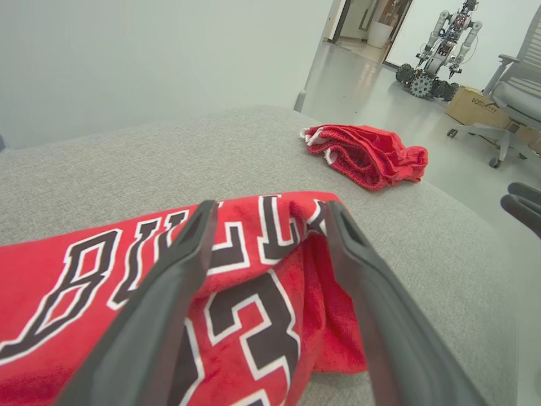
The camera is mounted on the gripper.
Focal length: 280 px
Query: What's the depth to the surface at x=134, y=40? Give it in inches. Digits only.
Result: 20.9
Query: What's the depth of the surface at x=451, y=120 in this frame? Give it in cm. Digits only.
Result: 327.1
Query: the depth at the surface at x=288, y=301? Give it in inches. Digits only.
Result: 5.6
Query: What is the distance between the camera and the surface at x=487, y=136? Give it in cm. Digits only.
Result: 291.0
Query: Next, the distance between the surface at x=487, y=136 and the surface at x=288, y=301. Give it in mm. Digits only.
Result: 3680
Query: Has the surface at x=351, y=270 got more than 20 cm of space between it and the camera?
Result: No
